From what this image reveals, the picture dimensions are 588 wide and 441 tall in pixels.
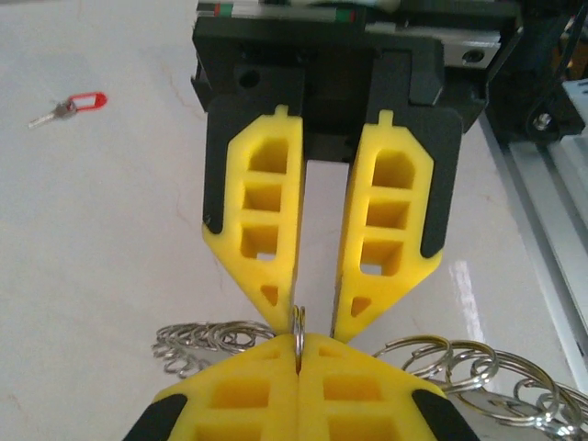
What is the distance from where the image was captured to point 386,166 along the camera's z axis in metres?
0.102

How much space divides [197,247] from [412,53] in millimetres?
225

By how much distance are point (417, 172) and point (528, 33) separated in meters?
0.299

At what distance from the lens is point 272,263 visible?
0.099m

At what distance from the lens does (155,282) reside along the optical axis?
10.59 inches

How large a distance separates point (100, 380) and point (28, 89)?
1.237 feet

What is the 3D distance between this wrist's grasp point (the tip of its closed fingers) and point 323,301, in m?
0.158

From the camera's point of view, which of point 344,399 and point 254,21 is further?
point 254,21

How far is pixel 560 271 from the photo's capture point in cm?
24.6

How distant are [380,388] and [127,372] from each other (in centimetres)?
22.1

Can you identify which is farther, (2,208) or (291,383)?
(2,208)

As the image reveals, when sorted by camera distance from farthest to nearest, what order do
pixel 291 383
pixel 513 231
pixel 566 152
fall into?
pixel 566 152 > pixel 513 231 > pixel 291 383

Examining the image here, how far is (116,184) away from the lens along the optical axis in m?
0.328

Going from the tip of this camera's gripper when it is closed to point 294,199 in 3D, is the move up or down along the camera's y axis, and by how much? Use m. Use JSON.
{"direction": "up", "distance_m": 0.040}

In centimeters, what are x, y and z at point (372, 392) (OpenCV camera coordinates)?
(1.5, 3.4, 7.0)

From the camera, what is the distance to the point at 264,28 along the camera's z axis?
102mm

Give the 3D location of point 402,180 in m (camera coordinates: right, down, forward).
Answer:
(0.031, -0.011, 0.102)

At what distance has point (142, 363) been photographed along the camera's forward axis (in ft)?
0.778

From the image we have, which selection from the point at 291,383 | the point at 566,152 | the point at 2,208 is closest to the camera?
the point at 291,383

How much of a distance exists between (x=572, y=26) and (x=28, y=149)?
0.515 metres

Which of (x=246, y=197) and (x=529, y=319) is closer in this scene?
(x=246, y=197)

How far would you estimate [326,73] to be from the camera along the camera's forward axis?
0.108 metres

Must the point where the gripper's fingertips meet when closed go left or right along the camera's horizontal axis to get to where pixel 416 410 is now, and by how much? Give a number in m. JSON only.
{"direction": "right", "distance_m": 0.018}

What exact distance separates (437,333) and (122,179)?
291mm

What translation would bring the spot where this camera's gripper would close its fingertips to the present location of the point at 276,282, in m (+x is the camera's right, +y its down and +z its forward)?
(-0.007, -0.018, 0.006)

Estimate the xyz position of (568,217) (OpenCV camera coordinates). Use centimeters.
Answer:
(20.5, -0.2, 26.8)

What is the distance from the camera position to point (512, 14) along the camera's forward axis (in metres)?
0.102
